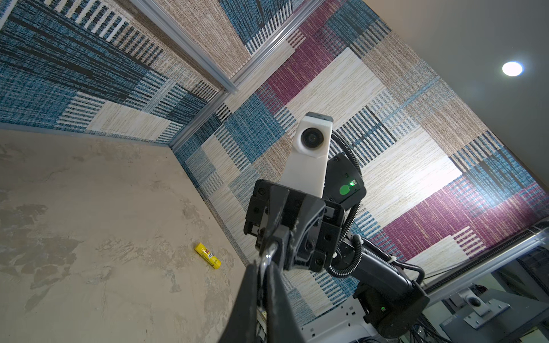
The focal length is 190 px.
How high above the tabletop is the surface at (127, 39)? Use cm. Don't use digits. twenty-eight centimetres
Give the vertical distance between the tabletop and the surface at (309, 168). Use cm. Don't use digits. forty-three centimetres
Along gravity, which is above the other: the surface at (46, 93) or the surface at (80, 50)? the surface at (80, 50)
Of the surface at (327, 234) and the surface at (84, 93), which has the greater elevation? the surface at (327, 234)
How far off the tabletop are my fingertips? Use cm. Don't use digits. thirty-nine centimetres
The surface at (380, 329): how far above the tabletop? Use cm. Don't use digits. thirty-six centimetres
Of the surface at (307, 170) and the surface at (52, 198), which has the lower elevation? the surface at (52, 198)
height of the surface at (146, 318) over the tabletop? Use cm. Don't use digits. zero centimetres
